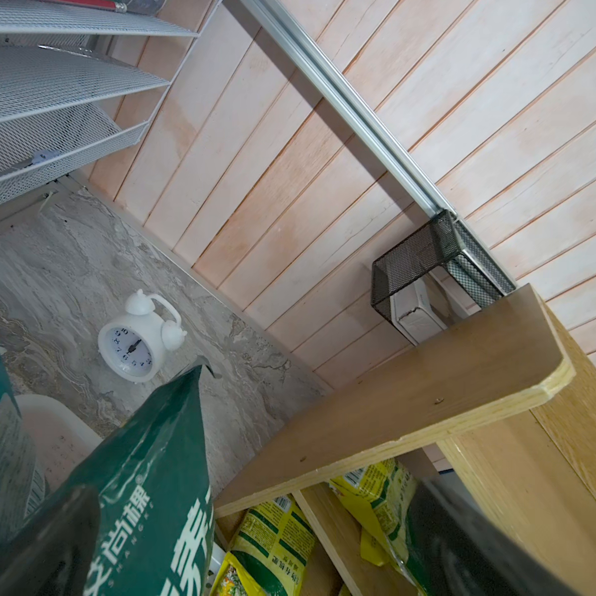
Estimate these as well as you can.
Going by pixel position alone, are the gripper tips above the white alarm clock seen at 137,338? Nope.
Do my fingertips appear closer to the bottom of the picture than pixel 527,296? Yep.
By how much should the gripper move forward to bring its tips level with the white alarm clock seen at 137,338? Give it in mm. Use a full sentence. Along where the gripper points, the separation between its tips and the white alarm clock seen at 137,338 is 290 millimetres.
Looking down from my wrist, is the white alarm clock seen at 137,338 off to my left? yep
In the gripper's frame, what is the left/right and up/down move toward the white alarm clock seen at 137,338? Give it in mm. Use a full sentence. To line the gripper up with the white alarm clock seen at 137,338 in its own frame, it should move 149 millimetres left and 136 millimetres down.
